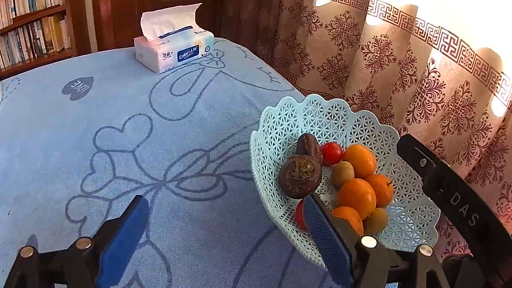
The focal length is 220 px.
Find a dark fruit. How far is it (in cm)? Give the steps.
Position in the image: (299, 175)
Endpoints: (283, 192), (316, 160)
Apparent size = √((316 − 283)² + (192 − 160)²) = 46 px
Actual size ≈ 4.1 cm
Distance = focal length × actual size ÷ apparent size = 220 × 4.1 ÷ 46 = 19.6 cm
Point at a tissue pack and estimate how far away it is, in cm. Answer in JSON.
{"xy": [172, 39], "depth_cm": 35.0}
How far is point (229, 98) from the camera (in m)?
0.314
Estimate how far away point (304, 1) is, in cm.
70.2
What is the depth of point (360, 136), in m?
0.248
